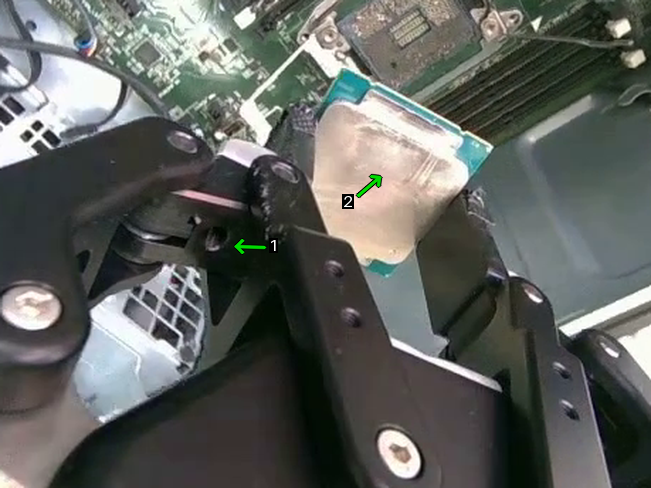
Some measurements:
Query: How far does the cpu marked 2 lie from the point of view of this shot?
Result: 14.5 centimetres
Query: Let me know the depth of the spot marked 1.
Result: 10.9 centimetres
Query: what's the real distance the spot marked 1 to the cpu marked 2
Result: 5.0 centimetres
